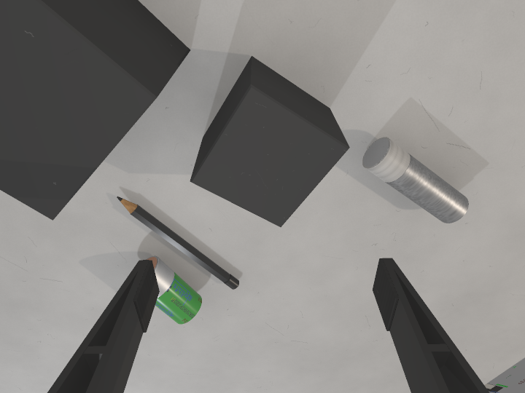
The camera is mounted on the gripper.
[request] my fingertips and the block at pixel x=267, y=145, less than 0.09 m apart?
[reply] yes
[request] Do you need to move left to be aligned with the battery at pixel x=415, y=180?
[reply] no
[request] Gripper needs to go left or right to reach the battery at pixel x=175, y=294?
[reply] left
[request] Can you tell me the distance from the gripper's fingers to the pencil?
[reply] roughly 0.145 m
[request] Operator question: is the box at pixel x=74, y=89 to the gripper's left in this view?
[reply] yes
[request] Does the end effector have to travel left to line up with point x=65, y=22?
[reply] yes
